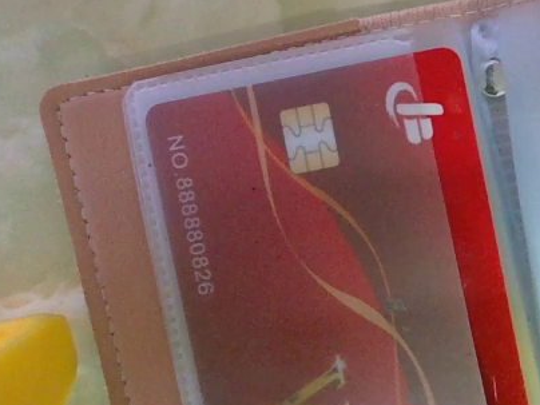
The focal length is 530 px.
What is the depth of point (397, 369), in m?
0.088
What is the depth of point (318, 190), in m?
0.088
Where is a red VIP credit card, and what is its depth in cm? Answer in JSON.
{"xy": [332, 254], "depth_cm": 8.8}
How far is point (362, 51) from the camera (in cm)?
8.9
